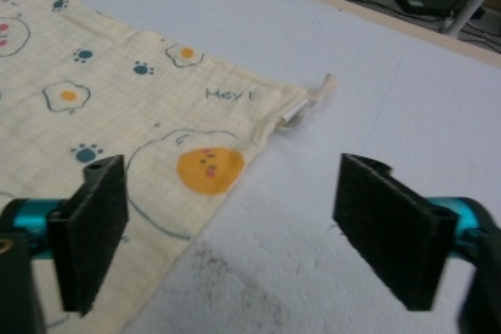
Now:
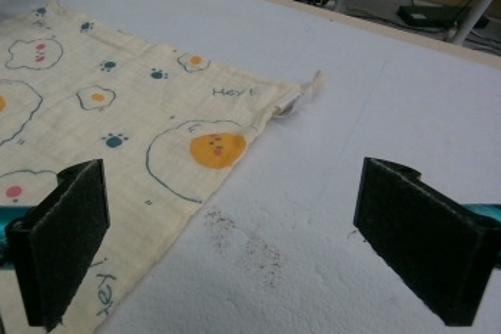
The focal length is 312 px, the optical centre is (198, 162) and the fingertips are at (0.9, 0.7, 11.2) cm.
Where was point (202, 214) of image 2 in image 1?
[190, 253]
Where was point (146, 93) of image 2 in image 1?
[127, 93]
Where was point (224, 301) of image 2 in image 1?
out of view
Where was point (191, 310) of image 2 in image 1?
out of view
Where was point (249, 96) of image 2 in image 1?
[248, 101]
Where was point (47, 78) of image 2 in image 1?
[9, 68]
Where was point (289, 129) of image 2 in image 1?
[294, 144]
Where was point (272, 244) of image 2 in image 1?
[273, 294]
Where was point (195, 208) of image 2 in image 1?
[181, 247]
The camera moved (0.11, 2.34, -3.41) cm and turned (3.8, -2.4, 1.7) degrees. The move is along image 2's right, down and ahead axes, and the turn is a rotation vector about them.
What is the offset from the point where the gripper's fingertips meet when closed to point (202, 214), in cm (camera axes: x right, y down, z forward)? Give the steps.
Match in image 1: (190, 253)
Lens distortion: small
Corrected for the turn = (190, 253) rotated by (-3.8, 2.4, -1.7) degrees = (206, 276)
Shift in y = 276 - 214 = 62 px
Pixels from centre = 276 - 162 = 114 px
Depth = (focal length · move down - pixels from centre · move ahead) / shift = (312 · 2.34 - 114 · (-3.41)) / 62 = (730.08 - (-388.74)) / 62 = 1118.82 / 62 = 18.0 cm
Right of the camera = (x - centre x) · depth / focal length = (202 - 198) · 18.0 / 312 = 0.2 cm
Down from the camera = (y - centre y) · depth / focal length = (214 - 162) · 18.0 / 312 = 3.0 cm
From the fingertips = (right, down, depth) - fingertips = (0.2, 3.0, 18.0) - (0.9, 0.7, 11.2) = (-0.7, 2.3, 6.8) cm
If I closed now, would that point be between the fingertips? no
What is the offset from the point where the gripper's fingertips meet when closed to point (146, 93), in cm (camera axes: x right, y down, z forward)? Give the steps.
Match in image 1: (127, 93)
Lens distortion: small
Corrected for the turn = (127, 93) rotated by (-3.8, 2.4, -1.7) degrees = (140, 117)
Shift in y = 117 - 93 = 24 px
Pixels from centre = 117 - 162 = -45 px
Depth = (focal length · move down - pixels from centre · move ahead) / shift = (312 · 2.34 - (-45) · (-3.41)) / 24 = (730.08 - 153.45) / 24 = 576.63 / 24 = 24.0 cm
Right of the camera = (x - centre x) · depth / focal length = (146 - 198) · 24.0 / 312 = -4.0 cm
Down from the camera = (y - centre y) · depth / focal length = (93 - 162) · 24.0 / 312 = -5.3 cm
From the fingertips = (right, down, depth) - fingertips = (-4.0, -5.3, 24.0) - (0.9, 0.7, 11.2) = (-4.9, -6.0, 12.8) cm
If I closed now, would that point be between the fingertips? no
